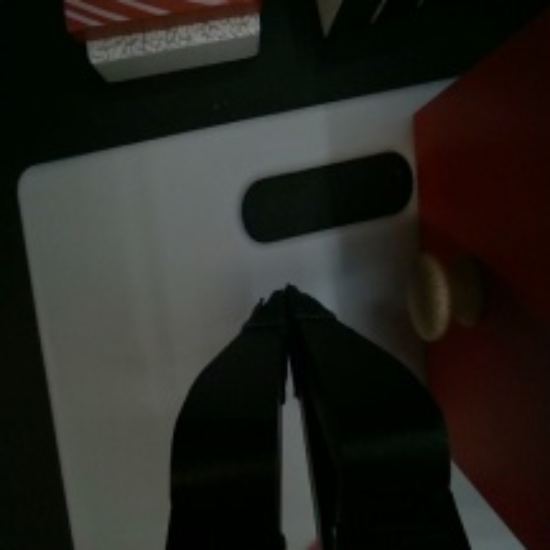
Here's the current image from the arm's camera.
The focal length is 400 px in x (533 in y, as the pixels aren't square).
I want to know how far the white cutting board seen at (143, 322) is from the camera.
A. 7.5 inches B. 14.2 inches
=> A.
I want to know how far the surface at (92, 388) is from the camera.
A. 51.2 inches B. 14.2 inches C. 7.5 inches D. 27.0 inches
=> C.
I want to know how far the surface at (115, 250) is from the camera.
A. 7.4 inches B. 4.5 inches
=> A.
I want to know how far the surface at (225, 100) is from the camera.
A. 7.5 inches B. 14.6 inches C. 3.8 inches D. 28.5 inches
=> A.
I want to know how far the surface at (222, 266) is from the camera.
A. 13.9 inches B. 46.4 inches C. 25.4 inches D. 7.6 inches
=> D.
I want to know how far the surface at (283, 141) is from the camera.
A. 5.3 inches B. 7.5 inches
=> B.
